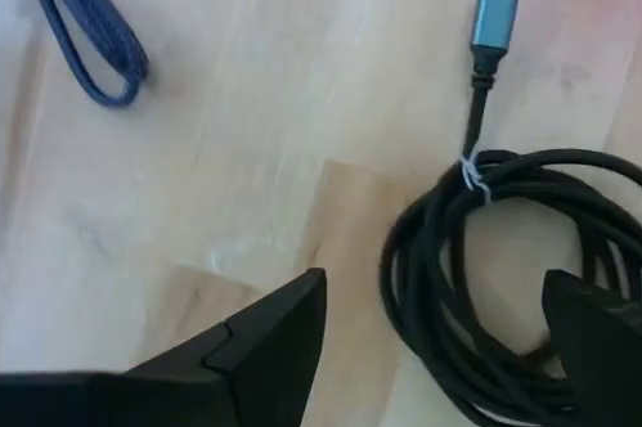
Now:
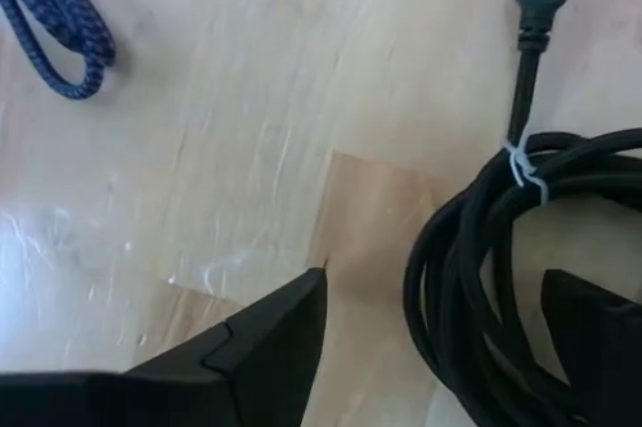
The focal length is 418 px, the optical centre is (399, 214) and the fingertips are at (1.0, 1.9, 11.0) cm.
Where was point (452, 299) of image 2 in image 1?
[417, 279]
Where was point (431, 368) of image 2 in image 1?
[401, 336]
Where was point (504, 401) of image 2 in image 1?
[457, 360]
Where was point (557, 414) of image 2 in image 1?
[499, 371]
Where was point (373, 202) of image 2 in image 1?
[355, 201]
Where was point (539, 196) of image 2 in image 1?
[484, 198]
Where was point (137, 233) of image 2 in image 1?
[154, 223]
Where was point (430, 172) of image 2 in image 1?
[401, 178]
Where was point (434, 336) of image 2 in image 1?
[403, 309]
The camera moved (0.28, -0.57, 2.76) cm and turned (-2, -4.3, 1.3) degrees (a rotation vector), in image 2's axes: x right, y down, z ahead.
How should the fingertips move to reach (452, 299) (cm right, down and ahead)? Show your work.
Same point in image 1: (417, 279)
Lens distortion: small
Without the rotation = (417, 279) rotated by (2, 4.3, -1.3) degrees = (450, 264)
Shift in y = 264 - 299 = -35 px
Pixels from centre = 264 - 214 = 50 px
Depth = (focal length × move down - pixels from centre × move ahead) / shift = (418 × (-0.57) - 50 × 2.76) / (-35) = (-238.26 - 138) / (-35) = -376.26 / (-35) = 10.8 cm
Right of the camera = (x - centre x) × depth / focal length = (452 - 399) × 10.8 / 418 = 1.4 cm
Down from the camera = (y - centre y) × depth / focal length = (299 - 214) × 10.8 / 418 = 2.2 cm
From the fingertips = (right, down, depth) - fingertips = (1.4, 2.2, 10.8) - (1.0, 1.9, 11.0) = (0.4, 0.3, -0.2) cm
Would closing now pinch that exact spot? yes
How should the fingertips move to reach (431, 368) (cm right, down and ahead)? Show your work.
Same point in image 1: (401, 336)
Lens distortion: small
Without the rotation = (401, 336) rotated by (2, 4.3, -1.3) degrees = (435, 320)
Shift in y = 320 - 368 = -48 px
Pixels from centre = 320 - 214 = 106 px
Depth = (focal length × move down - pixels from centre × move ahead) / shift = (418 × (-0.57) - 106 × 2.76) / (-48) = (-238.26 - 292.56) / (-48) = -530.82 / (-48) = 11.1 cm
Right of the camera = (x - centre x) × depth / focal length = (431 - 399) × 11.1 / 418 = 0.8 cm
Down from the camera = (y - centre y) × depth / focal length = (368 - 214) × 11.1 / 418 = 4.1 cm
From the fingertips = (right, down, depth) - fingertips = (0.8, 4.1, 11.1) - (1.0, 1.9, 11.0) = (-0.2, 2.2, 0.1) cm
Would closing now pinch that exact spot? no
